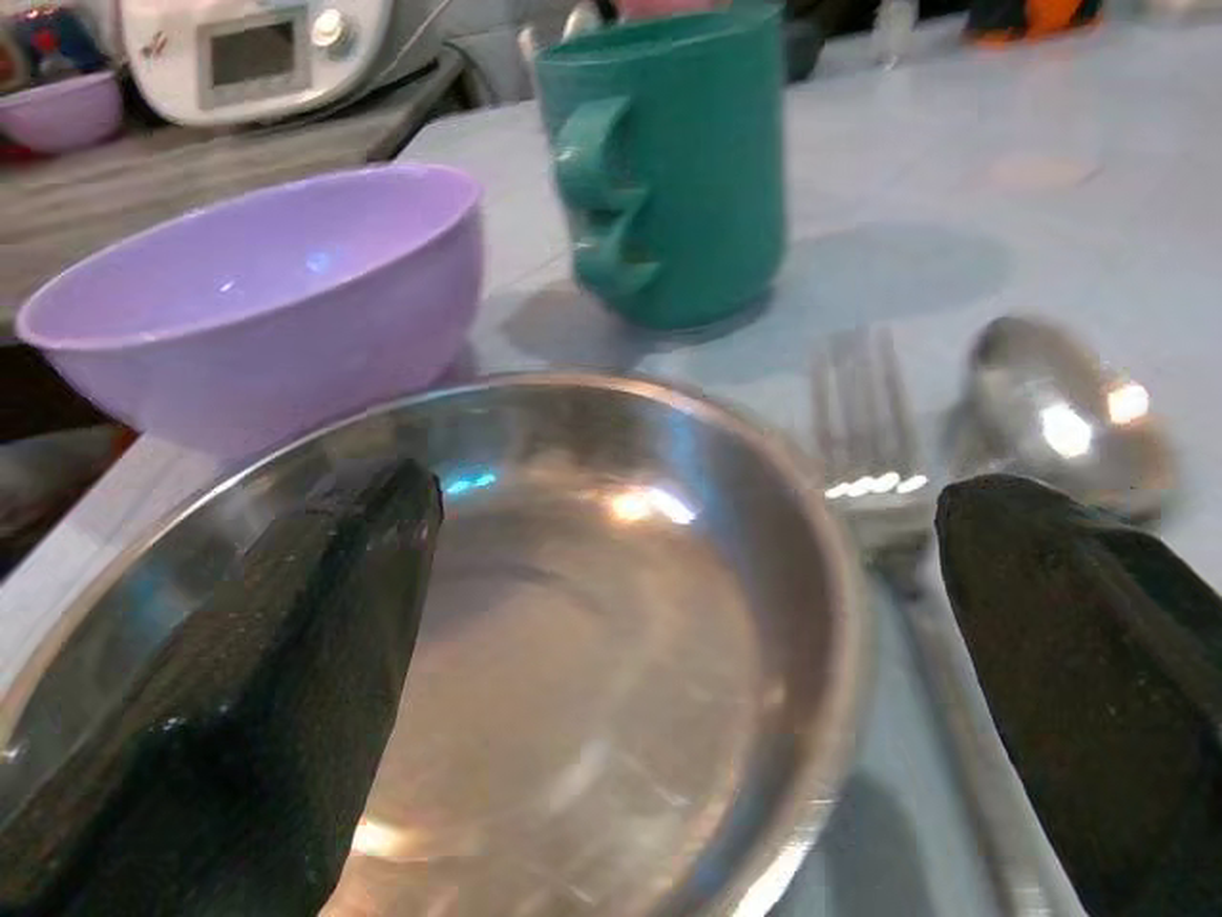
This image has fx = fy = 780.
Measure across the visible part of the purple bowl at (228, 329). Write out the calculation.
Actual size ≈ 11.9 cm
Opposite edges: (77, 389), (479, 231)
Size in pixels = √((479 - 77)² + (389 - 231)²) = 432 px
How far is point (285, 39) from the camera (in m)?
0.727
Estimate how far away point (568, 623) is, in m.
0.172
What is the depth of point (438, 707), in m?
0.161
